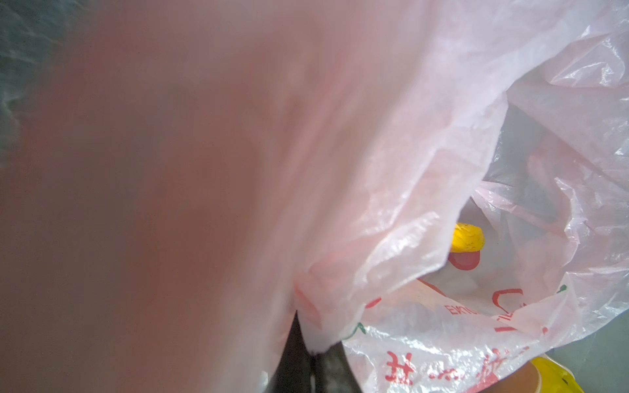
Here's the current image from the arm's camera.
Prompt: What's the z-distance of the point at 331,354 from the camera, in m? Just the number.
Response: 0.068

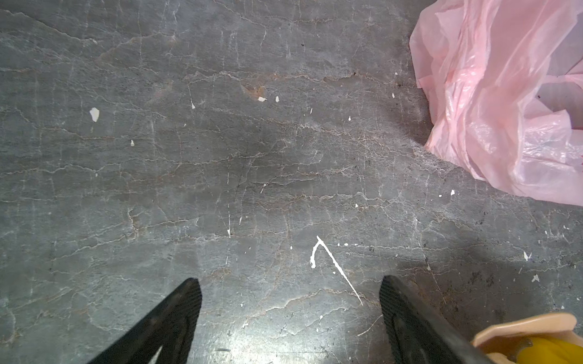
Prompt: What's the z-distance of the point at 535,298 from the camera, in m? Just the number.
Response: 0.229

